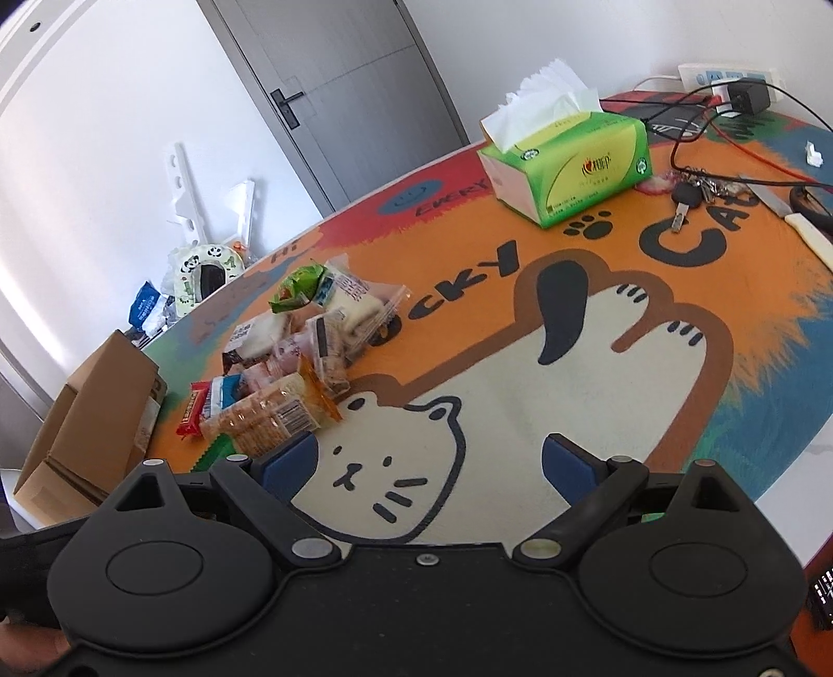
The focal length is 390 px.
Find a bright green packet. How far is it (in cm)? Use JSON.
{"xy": [299, 287], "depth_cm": 32.8}
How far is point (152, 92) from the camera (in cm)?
124.4
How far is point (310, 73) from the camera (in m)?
1.473
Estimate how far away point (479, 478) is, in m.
0.171
